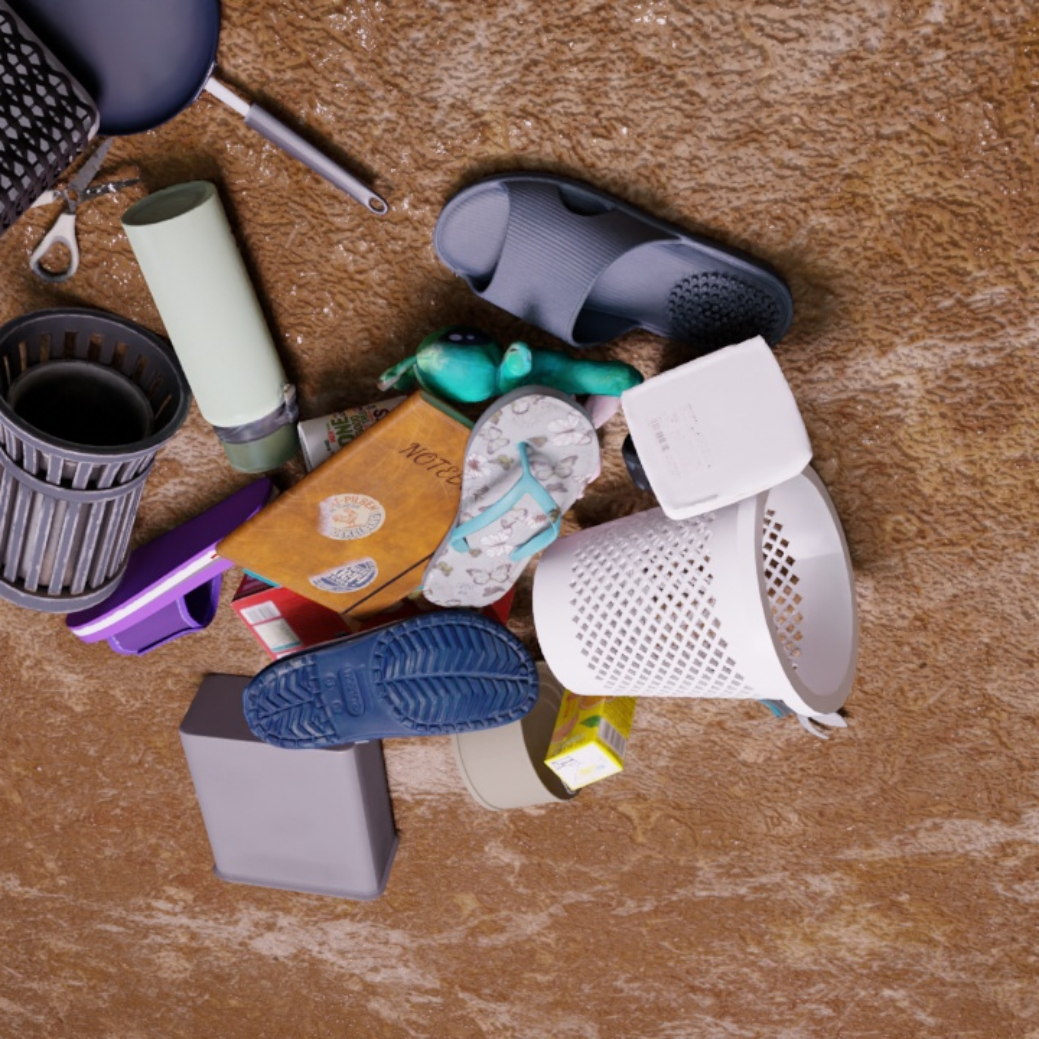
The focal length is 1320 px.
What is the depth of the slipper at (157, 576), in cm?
121.6
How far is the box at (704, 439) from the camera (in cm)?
94.2
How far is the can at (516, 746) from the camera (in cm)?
121.0
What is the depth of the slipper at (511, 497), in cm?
100.3
